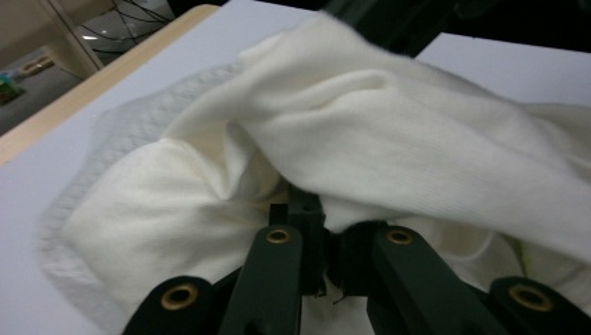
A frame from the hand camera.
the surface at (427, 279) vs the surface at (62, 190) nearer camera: the surface at (427, 279)
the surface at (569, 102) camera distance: 25.4 cm
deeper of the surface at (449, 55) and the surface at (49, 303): the surface at (449, 55)
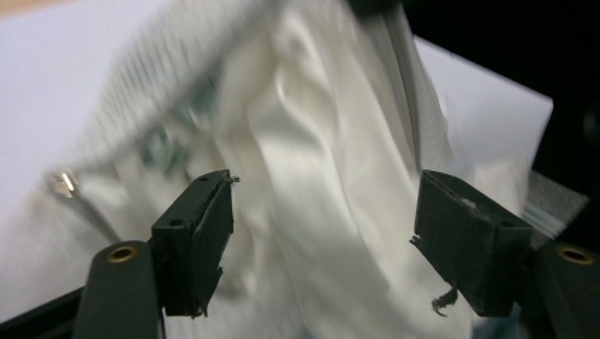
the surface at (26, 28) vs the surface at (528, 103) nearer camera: the surface at (26, 28)
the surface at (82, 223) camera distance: 19.6 cm
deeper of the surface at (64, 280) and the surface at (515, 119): the surface at (515, 119)
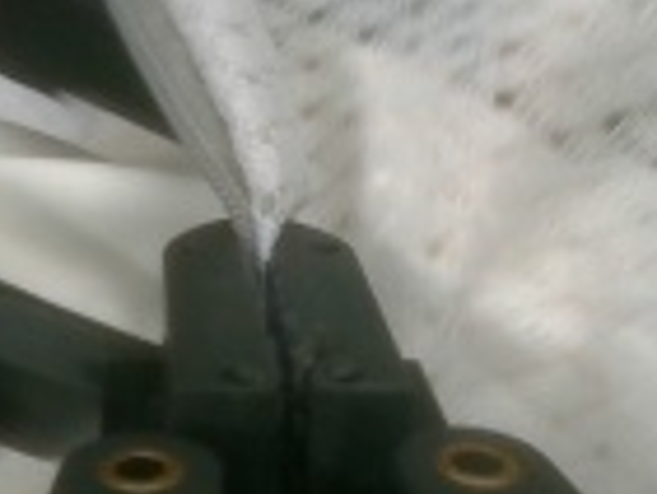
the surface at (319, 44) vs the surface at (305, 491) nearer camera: the surface at (305, 491)
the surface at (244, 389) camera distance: 7.9 cm
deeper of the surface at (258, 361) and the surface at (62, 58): the surface at (62, 58)
